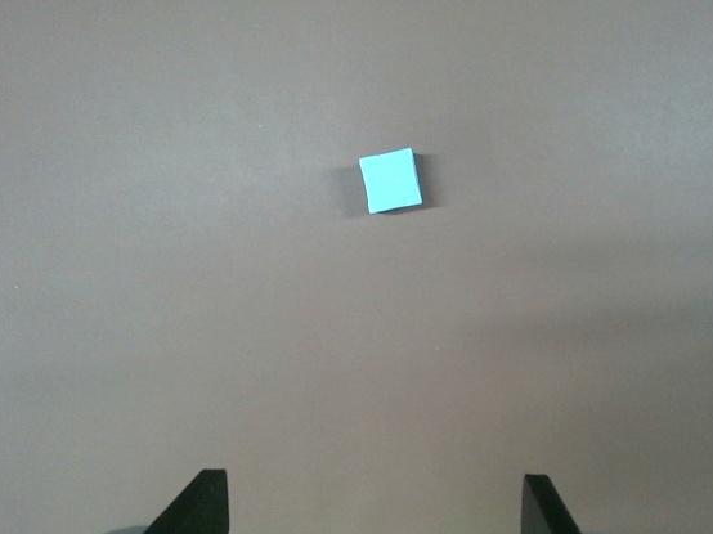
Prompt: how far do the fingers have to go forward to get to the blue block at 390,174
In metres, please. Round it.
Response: 0.40 m

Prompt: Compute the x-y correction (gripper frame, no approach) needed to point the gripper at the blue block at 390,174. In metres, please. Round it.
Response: left by 0.01 m / up by 0.18 m

